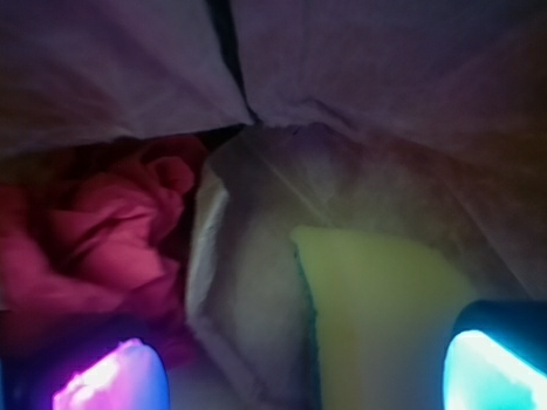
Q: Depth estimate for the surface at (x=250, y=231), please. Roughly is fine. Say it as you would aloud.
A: One hundred twelve millimetres.
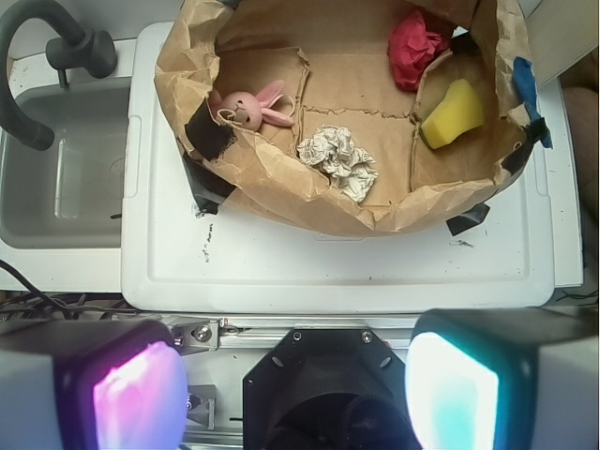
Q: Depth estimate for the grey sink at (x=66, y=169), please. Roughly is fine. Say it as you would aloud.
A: Three hundred seventy-eight millimetres.
